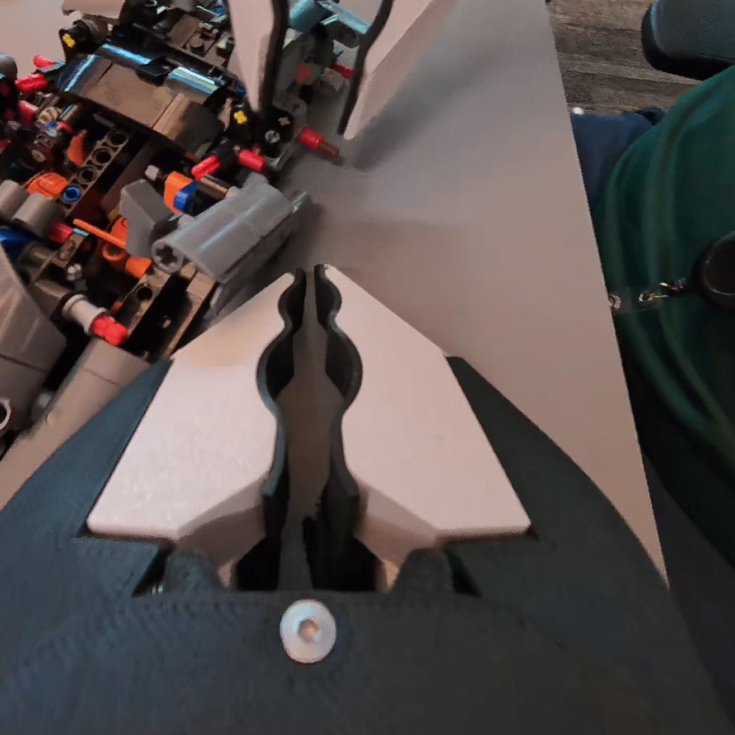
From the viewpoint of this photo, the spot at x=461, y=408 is 8.7 centimetres away.
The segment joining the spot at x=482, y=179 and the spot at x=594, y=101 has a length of 137.7 centimetres.
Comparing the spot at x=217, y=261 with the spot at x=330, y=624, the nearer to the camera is the spot at x=330, y=624.
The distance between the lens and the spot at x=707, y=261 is 18.5 centimetres.
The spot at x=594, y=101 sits 125.9 centimetres from the camera.
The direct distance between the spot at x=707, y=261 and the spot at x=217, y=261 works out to 18.5 centimetres.
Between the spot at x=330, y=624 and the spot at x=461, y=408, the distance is 4.4 centimetres.
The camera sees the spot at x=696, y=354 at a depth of 20.5 centimetres.
